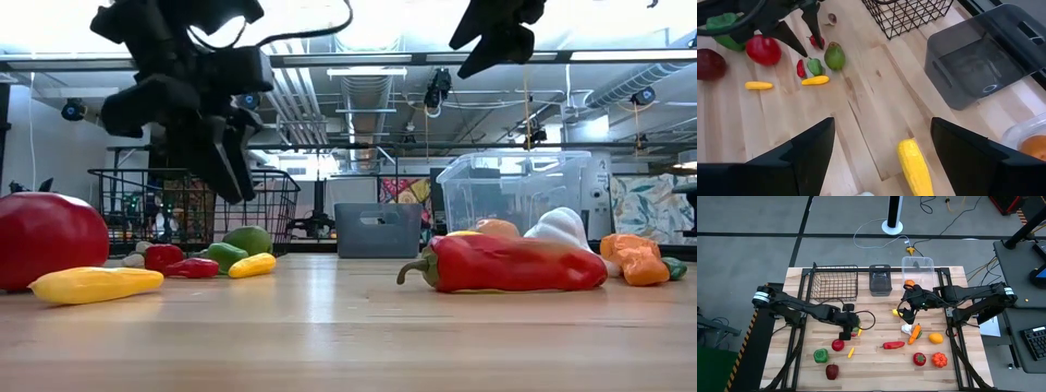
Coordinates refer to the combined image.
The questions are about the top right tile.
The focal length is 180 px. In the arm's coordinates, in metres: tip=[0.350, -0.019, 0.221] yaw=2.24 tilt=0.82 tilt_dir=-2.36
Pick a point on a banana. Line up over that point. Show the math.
Banana: pixel (916, 166)
Where the gripper would land: (892, 163)
Offset right in the image ≈ 0.036 m
Offset up in the image ≈ -0.007 m
Image right, in the arm's axes = (cos(yaw), sin(yaw)) = (cos(2.24), sin(2.24)) = (-0.620, 0.784)
Image up, in the arm's axes = (-sin(yaw), cos(yaw)) = (-0.784, -0.620)
Move = offset right × image right + offset up × image up = 0.036 × (-0.620, 0.784) + (-0.007) × (-0.784, -0.620) = (-0.017, 0.033) m
New position = tip + move = (0.350, -0.019) + (-0.017, 0.033) = (0.333, 0.014) m
Distance to move = √((-0.017)² + 0.033²) = 0.037 m
Lined up already (within 0.02 m)? 0.037 ≥ 0.02, so no
